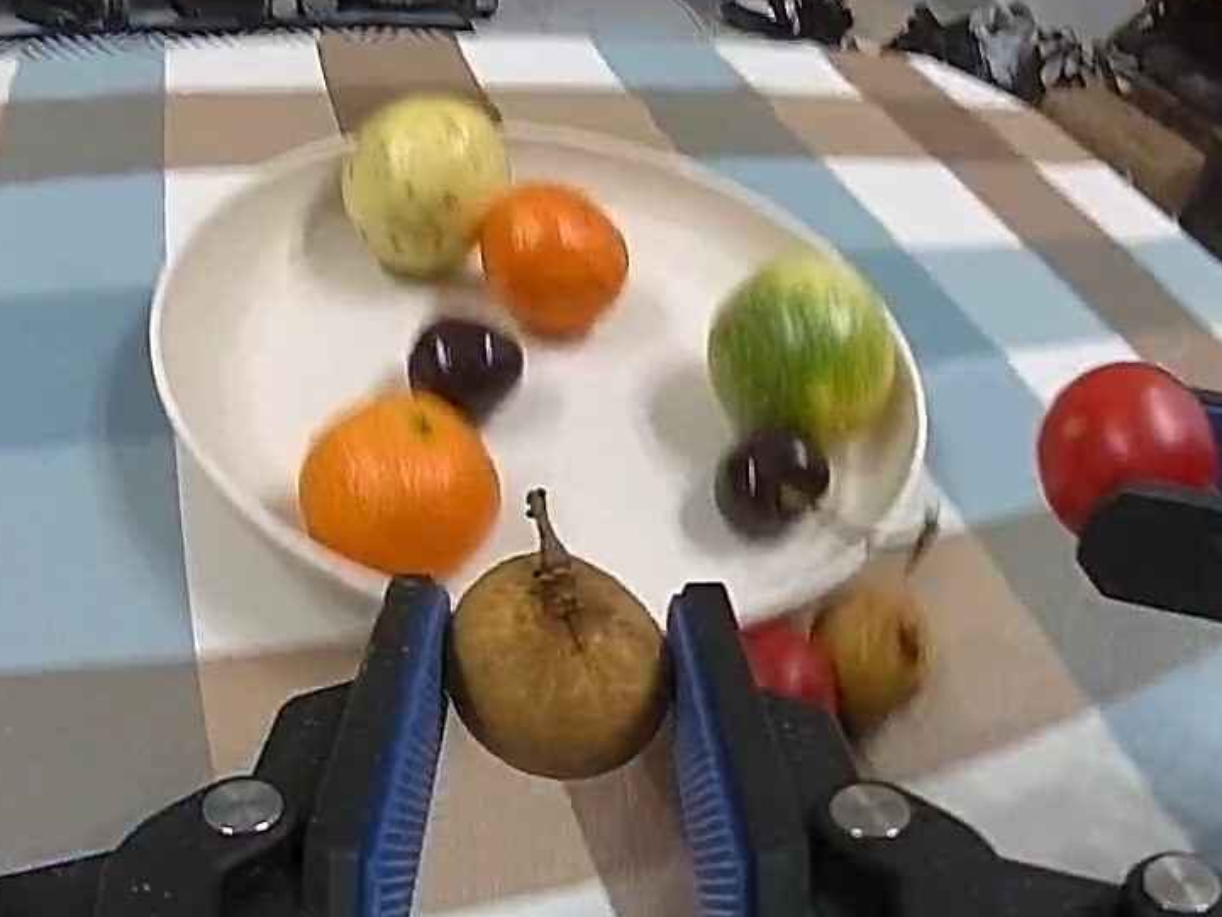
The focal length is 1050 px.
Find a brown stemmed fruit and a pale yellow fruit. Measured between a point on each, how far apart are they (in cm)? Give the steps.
Brown stemmed fruit: at (560, 666), depth ≈ 11.7 cm
Pale yellow fruit: at (422, 182), depth ≈ 32.1 cm
Offset across the image ≈ 9.7 cm
Depth offset = 32.1 − 11.7 = 20.4 cm
Total distance = √(offset across the image² + depth offset²) = √(9.7² + 20.4²) = 22.6 cm
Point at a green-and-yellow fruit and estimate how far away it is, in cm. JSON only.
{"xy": [800, 344], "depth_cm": 28.1}
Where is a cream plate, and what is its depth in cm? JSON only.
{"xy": [246, 446], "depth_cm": 26.9}
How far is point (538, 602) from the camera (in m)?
0.123
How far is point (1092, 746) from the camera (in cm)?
23.0
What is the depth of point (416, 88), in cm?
47.4
